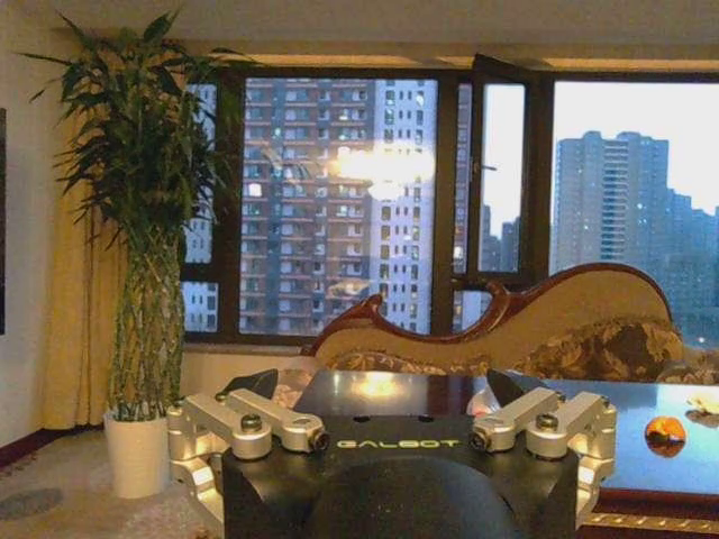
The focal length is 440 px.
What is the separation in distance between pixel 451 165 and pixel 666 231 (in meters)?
1.327

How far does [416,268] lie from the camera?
2583 mm

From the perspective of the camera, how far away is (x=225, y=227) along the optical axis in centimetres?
253.0

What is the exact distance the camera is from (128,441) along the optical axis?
1.642 metres

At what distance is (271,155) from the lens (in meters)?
2.533

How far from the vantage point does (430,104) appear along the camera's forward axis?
254.3 cm

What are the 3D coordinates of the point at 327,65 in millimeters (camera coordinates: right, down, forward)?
(-192, -1169, 2483)

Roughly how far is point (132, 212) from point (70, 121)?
2.641ft

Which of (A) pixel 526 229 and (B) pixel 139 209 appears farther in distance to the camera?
(A) pixel 526 229

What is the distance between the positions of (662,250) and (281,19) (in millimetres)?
2419

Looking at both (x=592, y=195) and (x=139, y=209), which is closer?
(x=139, y=209)

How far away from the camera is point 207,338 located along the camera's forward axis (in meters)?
2.541

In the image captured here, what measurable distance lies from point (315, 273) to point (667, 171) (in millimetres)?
2136

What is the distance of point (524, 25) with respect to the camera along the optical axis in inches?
78.92

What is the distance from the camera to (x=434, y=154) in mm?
2558

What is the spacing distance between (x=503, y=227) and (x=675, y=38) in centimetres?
118.7

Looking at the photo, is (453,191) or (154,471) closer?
(154,471)

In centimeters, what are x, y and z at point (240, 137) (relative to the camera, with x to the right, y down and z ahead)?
(-68.4, -77.8, 251.8)

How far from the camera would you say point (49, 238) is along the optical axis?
6.661 ft

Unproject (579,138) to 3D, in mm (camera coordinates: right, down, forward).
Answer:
(1255, -786, 2562)

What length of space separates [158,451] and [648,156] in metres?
2.933
